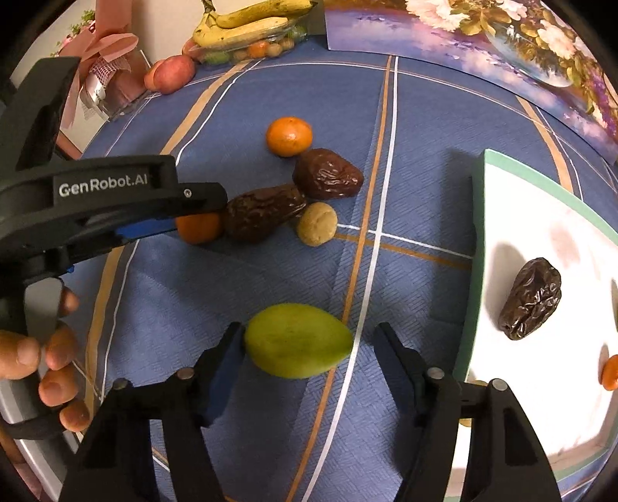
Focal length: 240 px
will need to grip the dark brown fruit at (323,173), how wide is it -> 0.043 m.
So how far is the dark brown fruit at (323,173) from the orange at (288,134)? -> 0.048 m.
Which one's nearer, the green fruit at (290,340) or the dark brown fruit at (323,173)? -> The green fruit.
